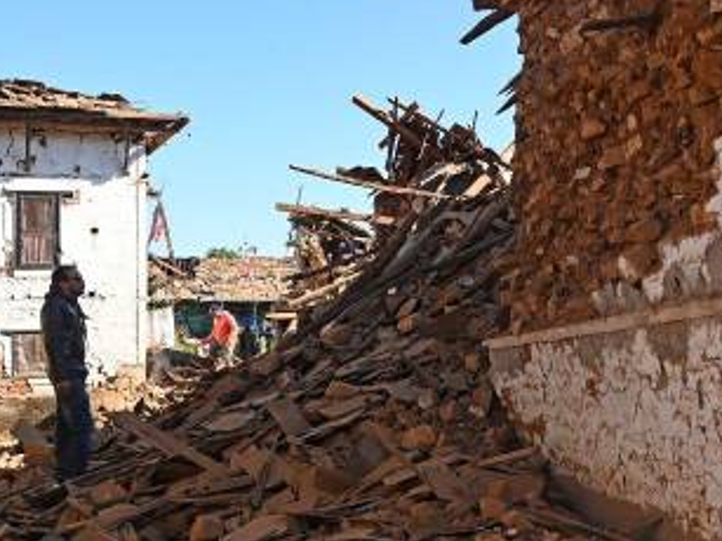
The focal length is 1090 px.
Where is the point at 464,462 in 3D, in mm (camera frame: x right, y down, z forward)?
(693, 1284, 7205)

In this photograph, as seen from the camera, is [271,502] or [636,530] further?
[271,502]

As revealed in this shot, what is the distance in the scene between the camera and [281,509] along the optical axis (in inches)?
285

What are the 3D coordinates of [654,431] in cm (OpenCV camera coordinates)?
(151, 82, 547)

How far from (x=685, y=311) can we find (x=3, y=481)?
8.22 metres

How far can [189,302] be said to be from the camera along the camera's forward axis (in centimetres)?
3239

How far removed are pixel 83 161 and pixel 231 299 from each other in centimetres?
1102

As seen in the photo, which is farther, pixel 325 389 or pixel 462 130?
pixel 462 130

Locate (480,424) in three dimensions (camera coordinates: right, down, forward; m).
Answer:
(0.87, 1.11, 7.77)

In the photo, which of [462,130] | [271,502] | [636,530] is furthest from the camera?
[462,130]

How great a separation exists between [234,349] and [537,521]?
22.6 metres

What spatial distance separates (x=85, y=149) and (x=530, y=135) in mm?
16484

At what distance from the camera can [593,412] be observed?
245 inches

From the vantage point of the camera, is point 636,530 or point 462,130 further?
point 462,130

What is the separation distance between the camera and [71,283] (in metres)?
9.41

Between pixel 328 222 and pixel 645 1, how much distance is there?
35.5 feet

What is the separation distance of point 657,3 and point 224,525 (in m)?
4.34

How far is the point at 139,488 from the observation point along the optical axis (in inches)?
335

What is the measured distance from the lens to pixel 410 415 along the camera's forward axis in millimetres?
7988

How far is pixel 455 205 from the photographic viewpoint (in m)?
11.4

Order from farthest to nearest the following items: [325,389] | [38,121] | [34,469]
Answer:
[38,121] → [34,469] → [325,389]

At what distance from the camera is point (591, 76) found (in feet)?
21.0

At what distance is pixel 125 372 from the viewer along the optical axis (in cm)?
2256
